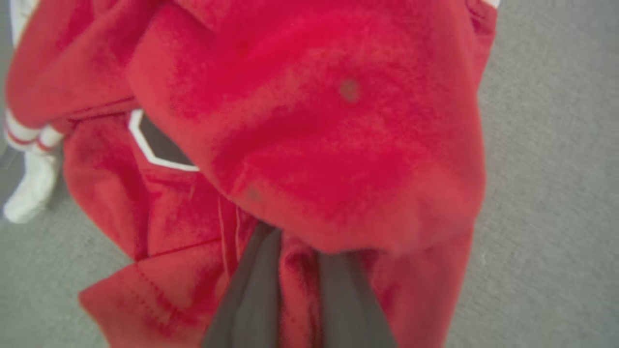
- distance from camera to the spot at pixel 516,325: 4 in
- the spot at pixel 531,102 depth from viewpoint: 5 in
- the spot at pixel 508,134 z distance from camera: 5 in
